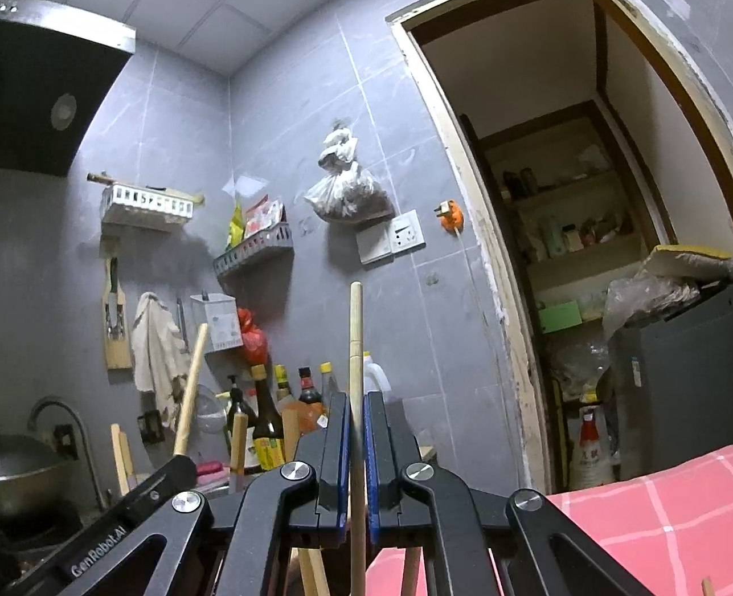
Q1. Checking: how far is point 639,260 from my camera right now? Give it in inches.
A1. 59.7 in

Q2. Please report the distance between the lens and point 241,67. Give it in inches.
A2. 49.6 in

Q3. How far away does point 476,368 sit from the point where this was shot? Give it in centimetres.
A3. 72.3 cm

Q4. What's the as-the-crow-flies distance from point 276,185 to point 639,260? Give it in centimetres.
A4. 188.0 cm

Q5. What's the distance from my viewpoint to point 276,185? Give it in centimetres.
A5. 106.0 cm

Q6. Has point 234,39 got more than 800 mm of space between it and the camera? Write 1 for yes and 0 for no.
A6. 1

